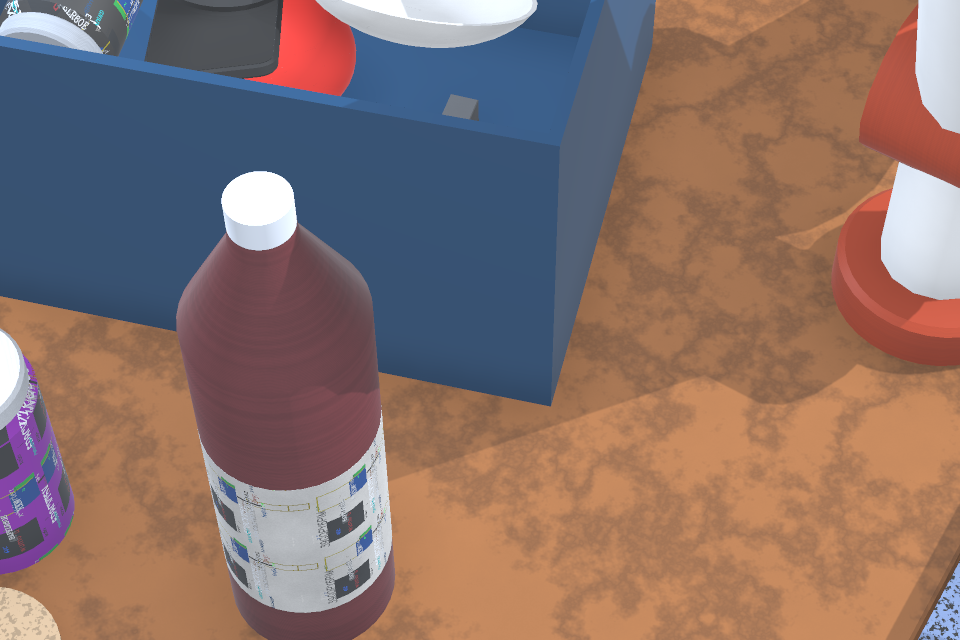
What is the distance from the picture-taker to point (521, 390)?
1134 mm

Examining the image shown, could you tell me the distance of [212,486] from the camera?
3.158ft

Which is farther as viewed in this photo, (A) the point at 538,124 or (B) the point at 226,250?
(A) the point at 538,124

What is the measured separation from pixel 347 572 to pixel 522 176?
0.217 meters

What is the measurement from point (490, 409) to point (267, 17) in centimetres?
27.0

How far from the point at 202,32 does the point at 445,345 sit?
9.44 inches

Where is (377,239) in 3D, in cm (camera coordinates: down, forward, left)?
(-4.3, 105.7, 5.5)

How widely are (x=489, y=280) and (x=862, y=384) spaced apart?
23.9 centimetres

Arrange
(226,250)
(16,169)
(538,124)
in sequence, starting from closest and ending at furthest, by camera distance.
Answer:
1. (226,250)
2. (16,169)
3. (538,124)

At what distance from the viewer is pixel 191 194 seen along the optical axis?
3.501 ft

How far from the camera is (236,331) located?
0.851 m

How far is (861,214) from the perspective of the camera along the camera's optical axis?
1.179m

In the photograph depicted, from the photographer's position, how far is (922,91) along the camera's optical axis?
1022 mm

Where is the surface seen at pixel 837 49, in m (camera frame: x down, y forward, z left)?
(-0.179, 1.312, -0.236)

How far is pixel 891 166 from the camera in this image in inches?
49.17

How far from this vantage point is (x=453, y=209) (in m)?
1.022

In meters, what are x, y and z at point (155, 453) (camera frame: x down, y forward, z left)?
(0.075, 1.122, 0.183)

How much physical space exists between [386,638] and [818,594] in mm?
232

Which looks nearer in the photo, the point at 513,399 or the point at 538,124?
the point at 513,399

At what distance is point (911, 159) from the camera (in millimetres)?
1058

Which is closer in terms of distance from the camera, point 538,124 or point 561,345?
point 561,345

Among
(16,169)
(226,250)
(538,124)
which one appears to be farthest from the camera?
(538,124)

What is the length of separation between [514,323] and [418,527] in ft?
0.406
